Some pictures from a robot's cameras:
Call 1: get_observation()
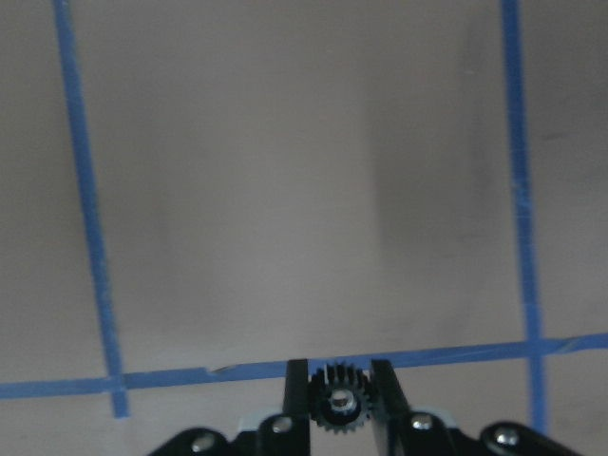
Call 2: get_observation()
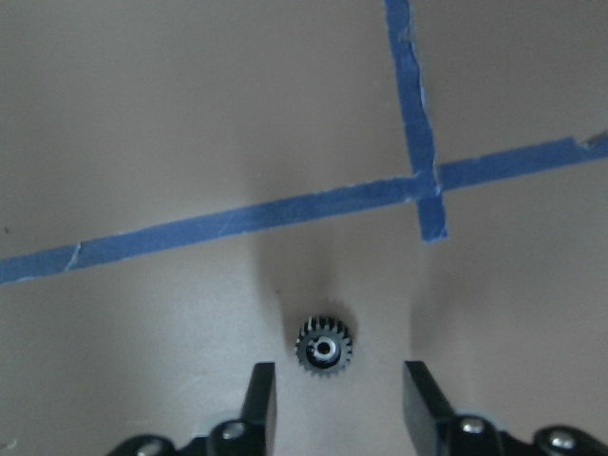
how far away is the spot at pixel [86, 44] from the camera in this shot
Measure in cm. 16.1
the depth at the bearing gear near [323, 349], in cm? 16.8
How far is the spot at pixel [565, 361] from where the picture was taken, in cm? 17.1
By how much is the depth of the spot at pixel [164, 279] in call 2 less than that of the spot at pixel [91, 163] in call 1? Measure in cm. 8.0
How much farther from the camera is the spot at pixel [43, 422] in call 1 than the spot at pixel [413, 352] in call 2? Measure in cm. 9.7
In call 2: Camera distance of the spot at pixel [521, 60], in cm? 15.6
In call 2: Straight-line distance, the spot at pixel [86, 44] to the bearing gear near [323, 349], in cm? 14.3
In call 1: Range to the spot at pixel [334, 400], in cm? 14.2
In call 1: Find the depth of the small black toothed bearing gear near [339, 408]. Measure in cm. 14.2
